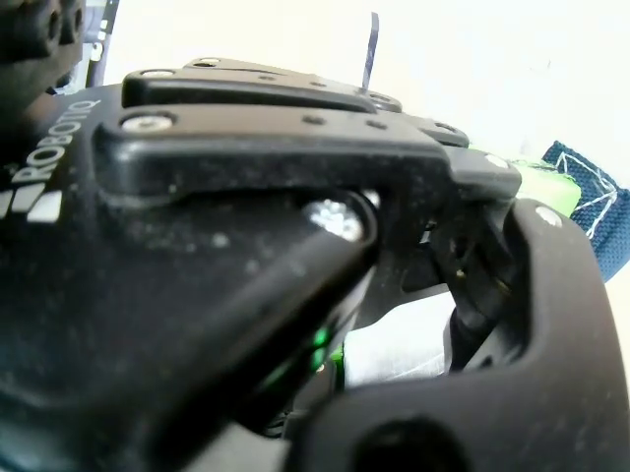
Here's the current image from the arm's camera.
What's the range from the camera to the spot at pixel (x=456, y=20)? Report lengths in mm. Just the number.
250
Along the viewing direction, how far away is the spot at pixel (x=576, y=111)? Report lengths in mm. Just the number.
219
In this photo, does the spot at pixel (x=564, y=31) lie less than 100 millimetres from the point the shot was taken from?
No.
